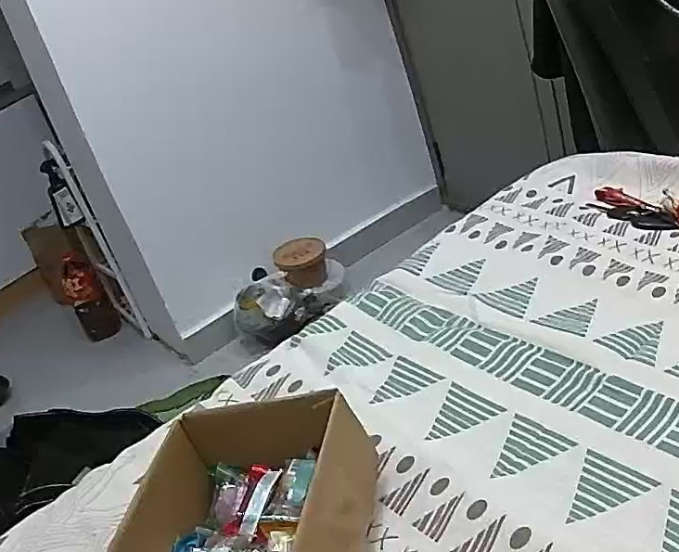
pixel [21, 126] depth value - 2.46 meters
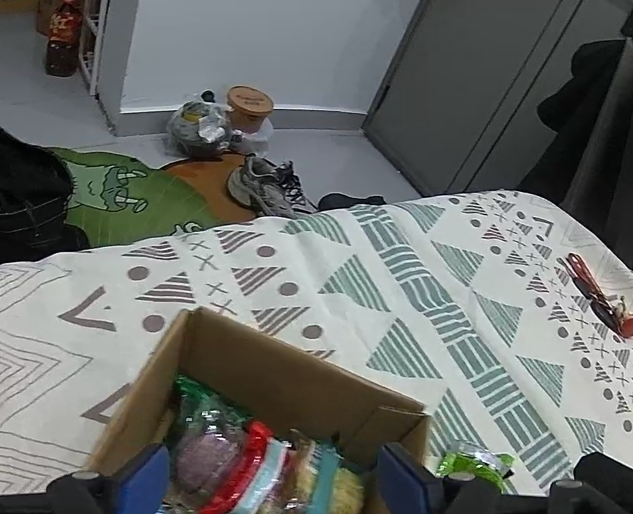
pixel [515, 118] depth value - 1.33 meters
